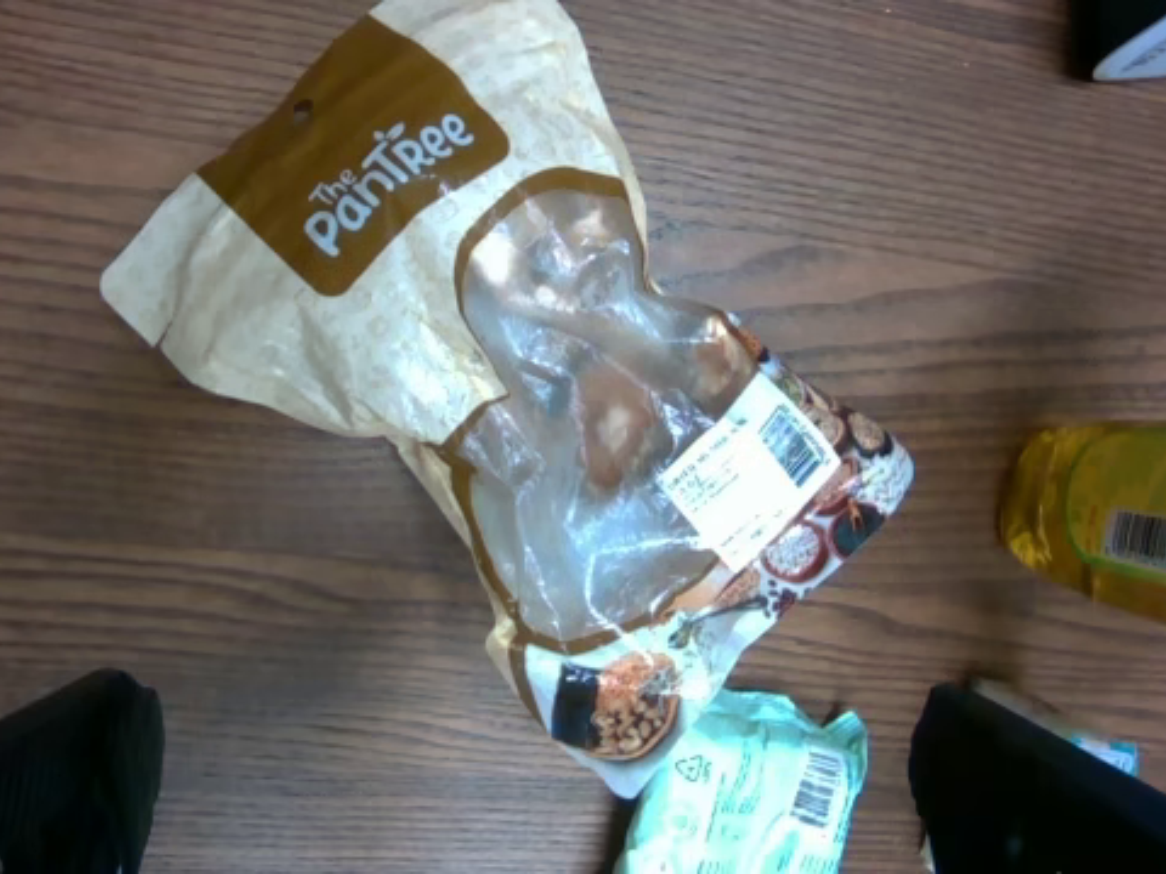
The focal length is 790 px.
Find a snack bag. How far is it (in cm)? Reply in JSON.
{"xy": [377, 277], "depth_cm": 20.0}
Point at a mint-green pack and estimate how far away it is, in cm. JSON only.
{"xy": [756, 785], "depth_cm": 25.9}
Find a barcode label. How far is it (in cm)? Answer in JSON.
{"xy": [1150, 542], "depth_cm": 22.5}
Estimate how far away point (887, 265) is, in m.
0.278
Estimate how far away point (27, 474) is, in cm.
23.5
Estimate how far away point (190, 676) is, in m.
0.247
